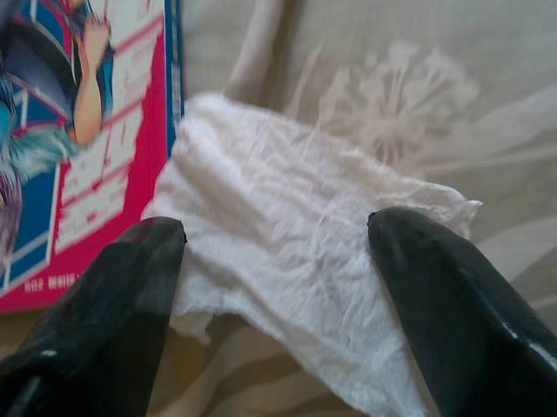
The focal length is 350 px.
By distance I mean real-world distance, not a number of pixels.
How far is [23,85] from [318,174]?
0.456ft

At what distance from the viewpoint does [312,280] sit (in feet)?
0.328

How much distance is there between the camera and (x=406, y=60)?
0.124m

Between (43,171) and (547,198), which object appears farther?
(43,171)

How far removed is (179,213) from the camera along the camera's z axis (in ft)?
0.376

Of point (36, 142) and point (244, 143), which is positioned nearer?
point (244, 143)

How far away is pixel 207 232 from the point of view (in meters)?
0.110

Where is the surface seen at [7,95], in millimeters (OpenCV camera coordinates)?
(-121, -50, 156)

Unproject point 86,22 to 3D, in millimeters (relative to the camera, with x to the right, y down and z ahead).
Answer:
(-85, -82, 154)

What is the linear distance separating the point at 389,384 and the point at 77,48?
6.87 inches

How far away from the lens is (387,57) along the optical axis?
4.95 inches

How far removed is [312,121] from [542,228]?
79mm

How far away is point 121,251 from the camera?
0.236ft

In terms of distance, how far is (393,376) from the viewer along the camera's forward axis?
8.8cm

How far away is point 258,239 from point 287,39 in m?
0.082

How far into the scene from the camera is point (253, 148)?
116 millimetres

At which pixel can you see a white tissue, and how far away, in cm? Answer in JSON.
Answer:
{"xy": [287, 261], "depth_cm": 10.2}
